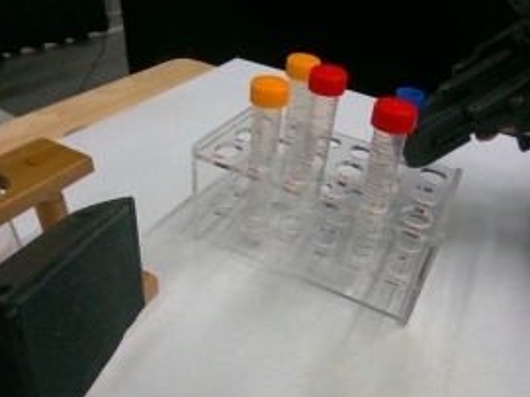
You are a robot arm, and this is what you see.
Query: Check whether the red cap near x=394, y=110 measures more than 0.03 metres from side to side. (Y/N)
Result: N
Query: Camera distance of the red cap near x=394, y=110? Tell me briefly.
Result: The z-distance from the camera to the red cap near x=394, y=110 is 0.200 metres.
